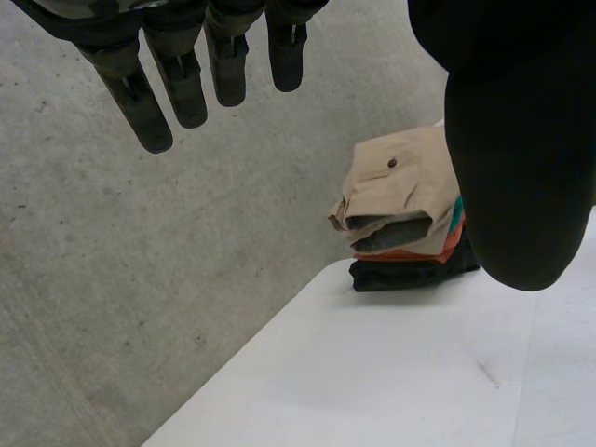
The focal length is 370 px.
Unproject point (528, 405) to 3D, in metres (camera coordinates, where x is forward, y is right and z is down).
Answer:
(0.337, 0.214, 0.167)

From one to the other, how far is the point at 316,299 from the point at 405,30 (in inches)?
65.47

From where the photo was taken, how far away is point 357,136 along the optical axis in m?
1.305

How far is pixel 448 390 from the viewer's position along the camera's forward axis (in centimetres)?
40.0

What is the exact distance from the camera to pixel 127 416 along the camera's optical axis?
23.38 inches

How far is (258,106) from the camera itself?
38.38 inches

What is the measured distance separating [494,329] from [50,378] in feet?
2.050

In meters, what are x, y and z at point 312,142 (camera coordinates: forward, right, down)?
(1.109, 0.041, -0.257)

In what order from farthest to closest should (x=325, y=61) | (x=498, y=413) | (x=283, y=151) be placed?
(x=325, y=61) → (x=283, y=151) → (x=498, y=413)

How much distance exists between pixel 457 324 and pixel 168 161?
0.610m

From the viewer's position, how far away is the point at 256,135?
37.22 inches

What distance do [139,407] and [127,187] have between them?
0.386 m

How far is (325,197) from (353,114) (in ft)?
1.336

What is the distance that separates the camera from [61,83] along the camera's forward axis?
0.635 m

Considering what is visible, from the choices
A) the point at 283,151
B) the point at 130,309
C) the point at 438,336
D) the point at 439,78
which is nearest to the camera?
the point at 438,336

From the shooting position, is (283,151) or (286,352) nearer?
(286,352)

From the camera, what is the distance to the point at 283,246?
928mm

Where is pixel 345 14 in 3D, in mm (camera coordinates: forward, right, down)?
(1444, 183, -845)

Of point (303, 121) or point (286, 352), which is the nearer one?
point (286, 352)

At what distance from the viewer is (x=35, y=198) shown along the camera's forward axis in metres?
0.571

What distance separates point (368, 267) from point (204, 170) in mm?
412

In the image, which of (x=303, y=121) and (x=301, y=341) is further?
(x=303, y=121)

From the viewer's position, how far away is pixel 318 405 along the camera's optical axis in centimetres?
47.8
